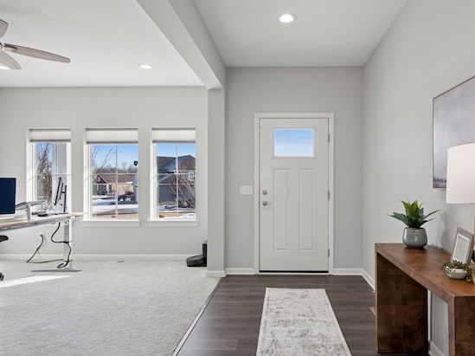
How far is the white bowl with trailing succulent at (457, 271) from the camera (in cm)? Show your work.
Edge pixels: (441, 267), (472, 273)
True size ≈ 13.4 cm
Size in the image = √((472 − 441)² + (273 − 267)²) = 32 px
Focal length ≈ 320 px
Depth = focal length × true size ÷ size in the image = 320 × 13.4 ÷ 32 = 134.0 cm
